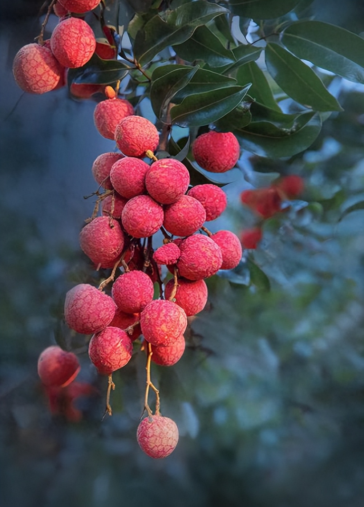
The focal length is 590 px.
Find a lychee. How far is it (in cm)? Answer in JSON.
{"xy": [216, 151], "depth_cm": 41.1}
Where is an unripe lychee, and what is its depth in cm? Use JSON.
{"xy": [36, 69], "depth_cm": 40.6}
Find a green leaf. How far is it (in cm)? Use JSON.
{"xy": [207, 106], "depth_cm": 39.3}
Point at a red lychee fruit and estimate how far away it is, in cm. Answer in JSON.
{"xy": [102, 240], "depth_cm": 36.4}
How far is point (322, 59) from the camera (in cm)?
49.1
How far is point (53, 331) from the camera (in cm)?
54.4
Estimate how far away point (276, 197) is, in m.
0.670
